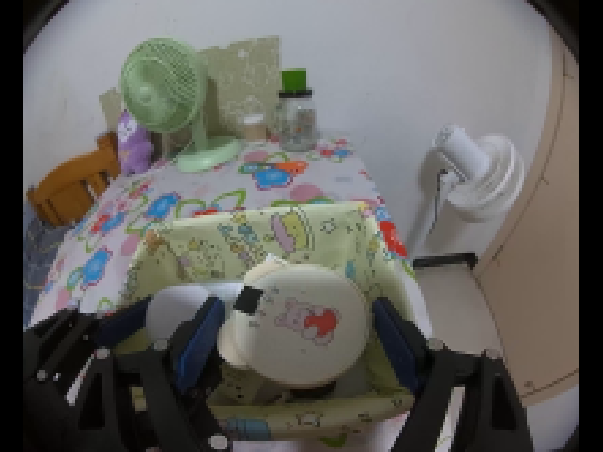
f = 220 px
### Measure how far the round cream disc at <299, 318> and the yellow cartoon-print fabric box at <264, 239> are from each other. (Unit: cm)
9.4cm

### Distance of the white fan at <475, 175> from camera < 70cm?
yes

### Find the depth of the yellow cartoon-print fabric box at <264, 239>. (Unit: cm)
18.5cm

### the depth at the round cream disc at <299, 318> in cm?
10.4cm

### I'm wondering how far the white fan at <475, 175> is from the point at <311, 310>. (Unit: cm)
59.1cm

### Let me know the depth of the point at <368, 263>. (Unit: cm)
15.5cm

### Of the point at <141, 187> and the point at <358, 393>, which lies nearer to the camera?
the point at <358, 393>

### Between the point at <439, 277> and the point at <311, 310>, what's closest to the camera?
the point at <311, 310>

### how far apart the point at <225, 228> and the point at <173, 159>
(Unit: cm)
45.1cm

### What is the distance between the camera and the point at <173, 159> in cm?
48.9cm

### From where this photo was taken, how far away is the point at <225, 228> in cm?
17.4cm

